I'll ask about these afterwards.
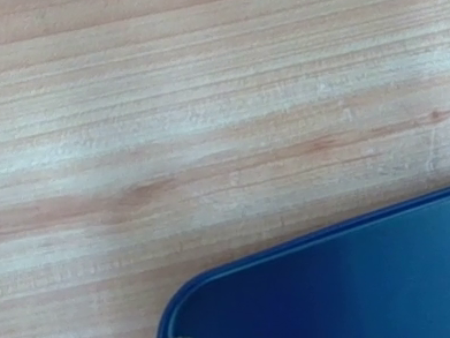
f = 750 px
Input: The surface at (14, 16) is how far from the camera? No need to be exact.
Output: About 0.24 meters
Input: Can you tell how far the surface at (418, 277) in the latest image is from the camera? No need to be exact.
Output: About 0.23 meters
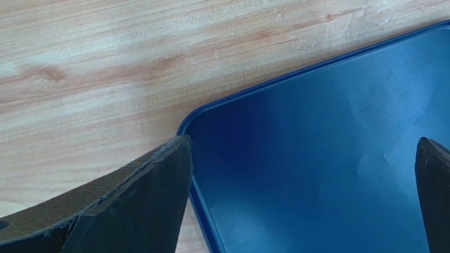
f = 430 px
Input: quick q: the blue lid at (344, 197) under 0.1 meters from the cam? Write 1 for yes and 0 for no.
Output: 0
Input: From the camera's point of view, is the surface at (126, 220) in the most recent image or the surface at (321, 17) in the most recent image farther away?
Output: The surface at (321, 17) in the most recent image
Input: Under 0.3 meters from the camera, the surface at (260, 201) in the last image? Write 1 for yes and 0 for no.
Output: 1
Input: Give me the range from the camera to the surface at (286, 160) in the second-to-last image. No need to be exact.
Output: About 0.23 meters
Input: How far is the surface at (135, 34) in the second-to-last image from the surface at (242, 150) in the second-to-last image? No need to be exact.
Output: About 0.04 meters
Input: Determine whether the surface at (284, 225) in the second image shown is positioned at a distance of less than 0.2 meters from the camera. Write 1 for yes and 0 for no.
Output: 0
